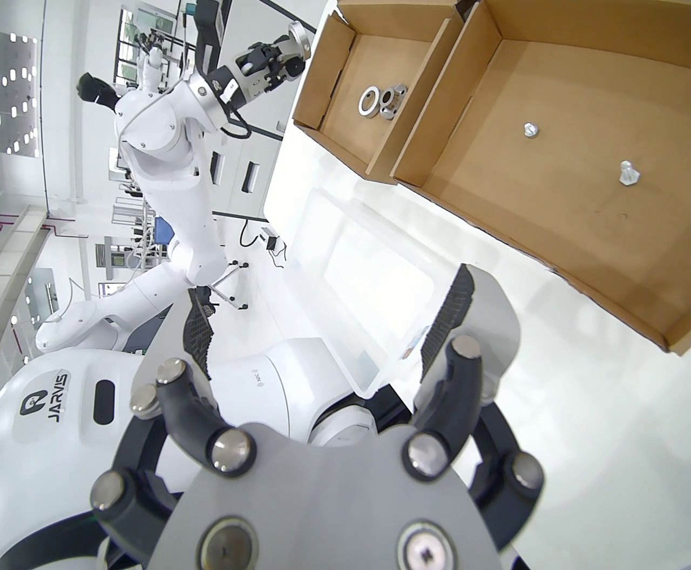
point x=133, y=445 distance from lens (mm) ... 67
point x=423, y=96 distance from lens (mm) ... 334
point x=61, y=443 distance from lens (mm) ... 273
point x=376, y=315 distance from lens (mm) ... 457
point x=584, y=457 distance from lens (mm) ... 229
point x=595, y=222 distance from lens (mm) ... 227
